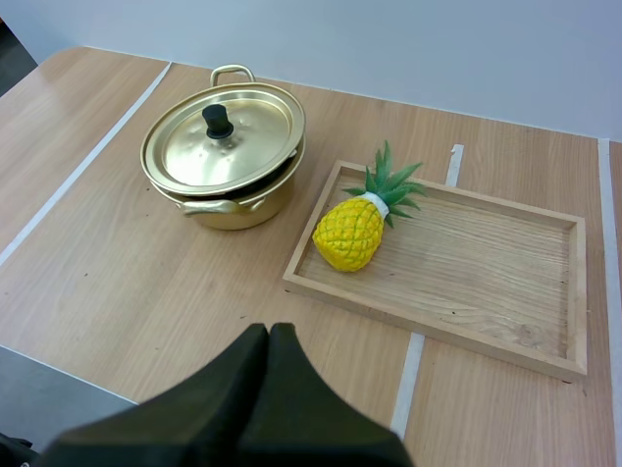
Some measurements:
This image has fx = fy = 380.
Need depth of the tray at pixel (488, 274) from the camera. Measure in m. 0.362 m
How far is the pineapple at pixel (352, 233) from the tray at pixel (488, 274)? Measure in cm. 14.2 cm
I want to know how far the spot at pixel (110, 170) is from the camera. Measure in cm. 48.3 cm
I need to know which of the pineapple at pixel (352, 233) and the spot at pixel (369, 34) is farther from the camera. the spot at pixel (369, 34)
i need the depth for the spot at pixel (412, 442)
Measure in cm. 29.6 cm
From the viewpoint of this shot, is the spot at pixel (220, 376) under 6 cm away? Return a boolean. false
